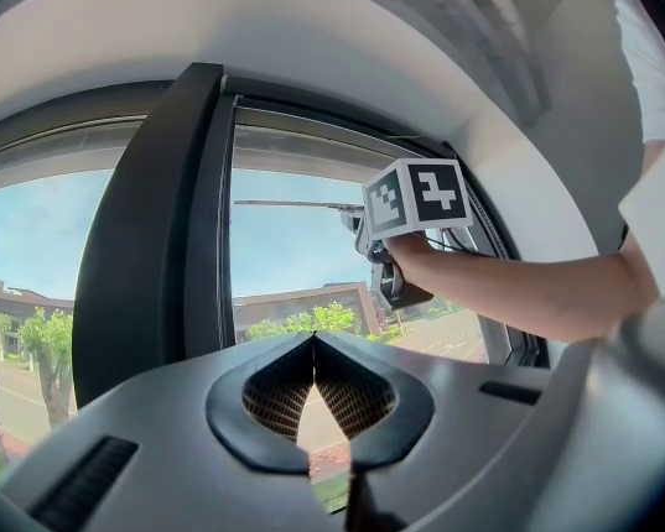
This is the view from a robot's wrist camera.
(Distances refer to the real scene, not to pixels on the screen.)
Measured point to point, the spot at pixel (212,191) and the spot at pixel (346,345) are 202 mm apart.
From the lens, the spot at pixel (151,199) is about 112 mm away.
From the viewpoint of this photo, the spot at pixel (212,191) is 171 mm away.
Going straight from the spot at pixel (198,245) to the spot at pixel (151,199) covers 61 mm.
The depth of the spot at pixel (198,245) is 149 mm.
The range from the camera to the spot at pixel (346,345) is 92 mm.
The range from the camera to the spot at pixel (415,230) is 143 mm.
